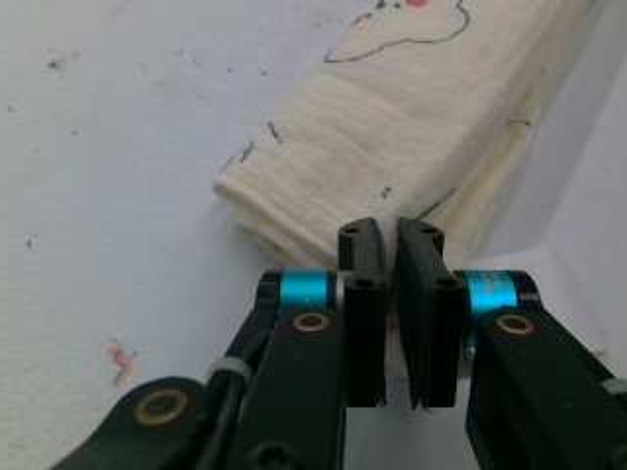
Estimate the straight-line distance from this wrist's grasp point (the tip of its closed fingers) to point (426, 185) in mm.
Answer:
24

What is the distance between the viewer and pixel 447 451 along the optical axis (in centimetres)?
10.0

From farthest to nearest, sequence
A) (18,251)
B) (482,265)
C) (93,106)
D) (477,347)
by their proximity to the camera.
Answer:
1. (93,106)
2. (18,251)
3. (482,265)
4. (477,347)

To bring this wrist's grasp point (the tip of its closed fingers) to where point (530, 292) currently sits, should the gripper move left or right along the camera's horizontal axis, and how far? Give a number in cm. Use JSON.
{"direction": "right", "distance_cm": 2.2}

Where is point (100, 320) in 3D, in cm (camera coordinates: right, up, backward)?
(-6.0, -2.4, -12.4)

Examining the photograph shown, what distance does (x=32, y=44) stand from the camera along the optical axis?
0.194 meters

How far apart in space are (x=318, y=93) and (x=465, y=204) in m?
0.058

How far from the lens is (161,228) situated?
0.459ft

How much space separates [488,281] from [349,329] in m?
0.028

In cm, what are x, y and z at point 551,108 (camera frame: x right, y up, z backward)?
(9.4, 5.0, -16.0)

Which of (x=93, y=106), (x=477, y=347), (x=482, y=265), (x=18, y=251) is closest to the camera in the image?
(x=477, y=347)

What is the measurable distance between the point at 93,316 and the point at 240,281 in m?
0.042

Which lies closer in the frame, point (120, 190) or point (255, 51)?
point (120, 190)

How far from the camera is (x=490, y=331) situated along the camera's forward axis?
0.067 m

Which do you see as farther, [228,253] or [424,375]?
[228,253]

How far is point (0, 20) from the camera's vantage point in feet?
0.669

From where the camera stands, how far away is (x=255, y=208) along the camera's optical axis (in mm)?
109

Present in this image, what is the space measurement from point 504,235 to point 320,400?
0.317ft

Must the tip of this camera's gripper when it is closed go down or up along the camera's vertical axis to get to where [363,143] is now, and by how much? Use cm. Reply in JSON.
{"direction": "up", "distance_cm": 3.3}

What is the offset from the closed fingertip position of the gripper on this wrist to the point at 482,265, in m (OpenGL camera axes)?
(0.028, -0.002, -0.003)

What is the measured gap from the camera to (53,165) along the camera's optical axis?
0.157m

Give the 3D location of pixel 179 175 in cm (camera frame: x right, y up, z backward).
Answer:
(-4.6, 2.1, -15.1)

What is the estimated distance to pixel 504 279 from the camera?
0.080m

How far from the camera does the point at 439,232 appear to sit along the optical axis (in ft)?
0.312

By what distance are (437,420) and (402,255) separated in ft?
0.144

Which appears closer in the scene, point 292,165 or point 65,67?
point 292,165

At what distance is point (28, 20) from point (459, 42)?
0.194 meters
